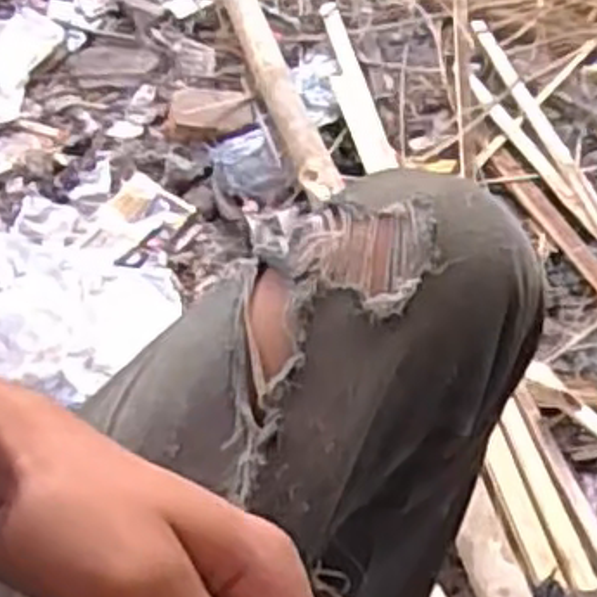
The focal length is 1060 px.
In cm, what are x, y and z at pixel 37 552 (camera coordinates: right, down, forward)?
(-8.1, 7.8, 33.9)

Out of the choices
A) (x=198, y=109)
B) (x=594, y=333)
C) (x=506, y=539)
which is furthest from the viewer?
(x=198, y=109)

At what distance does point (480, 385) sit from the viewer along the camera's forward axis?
50.2cm

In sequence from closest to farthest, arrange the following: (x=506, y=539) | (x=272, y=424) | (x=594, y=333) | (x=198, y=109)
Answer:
(x=272, y=424)
(x=506, y=539)
(x=594, y=333)
(x=198, y=109)

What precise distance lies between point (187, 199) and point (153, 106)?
0.498ft

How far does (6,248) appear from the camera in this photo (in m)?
1.018

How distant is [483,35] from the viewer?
51.15 inches

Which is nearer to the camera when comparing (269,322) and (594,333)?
(269,322)

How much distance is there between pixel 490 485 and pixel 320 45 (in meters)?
0.635

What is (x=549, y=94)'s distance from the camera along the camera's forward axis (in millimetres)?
1268

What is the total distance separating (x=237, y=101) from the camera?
1228mm

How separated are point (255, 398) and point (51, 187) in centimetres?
76.0

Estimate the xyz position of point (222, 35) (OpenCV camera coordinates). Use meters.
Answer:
(-0.096, -0.331, 1.315)

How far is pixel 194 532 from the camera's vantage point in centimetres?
33.9

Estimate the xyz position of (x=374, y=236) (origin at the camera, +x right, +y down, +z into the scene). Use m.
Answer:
(0.035, -0.029, 0.489)

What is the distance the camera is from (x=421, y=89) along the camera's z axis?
129.2 cm

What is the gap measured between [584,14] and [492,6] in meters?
0.118

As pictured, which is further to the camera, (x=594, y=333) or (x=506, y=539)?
(x=594, y=333)

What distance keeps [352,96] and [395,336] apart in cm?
82.7

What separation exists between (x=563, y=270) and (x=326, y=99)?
35.3 centimetres

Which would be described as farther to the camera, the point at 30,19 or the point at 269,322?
the point at 30,19

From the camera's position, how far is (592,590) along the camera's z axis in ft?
2.816

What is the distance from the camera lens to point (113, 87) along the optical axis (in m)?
1.248
